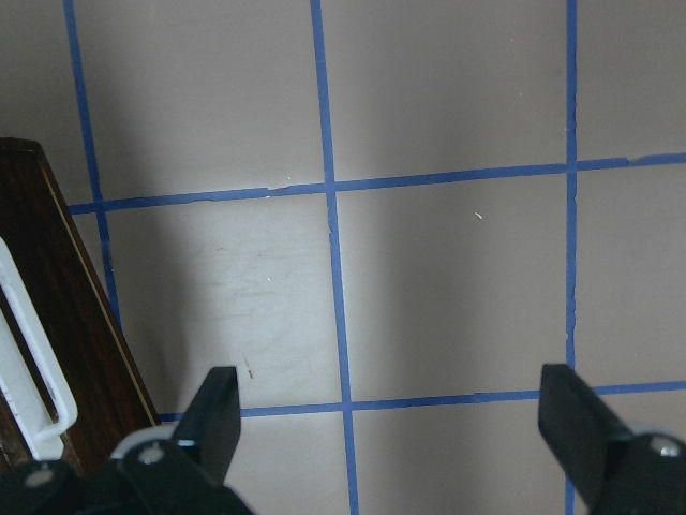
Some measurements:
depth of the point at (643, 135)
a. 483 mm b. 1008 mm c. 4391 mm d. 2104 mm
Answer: a
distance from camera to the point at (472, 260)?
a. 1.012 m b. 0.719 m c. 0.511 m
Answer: c
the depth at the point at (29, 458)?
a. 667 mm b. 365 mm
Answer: b
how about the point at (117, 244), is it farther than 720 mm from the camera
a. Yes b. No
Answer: b
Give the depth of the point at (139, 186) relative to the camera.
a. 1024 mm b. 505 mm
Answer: b
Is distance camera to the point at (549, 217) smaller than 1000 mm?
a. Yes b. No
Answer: a
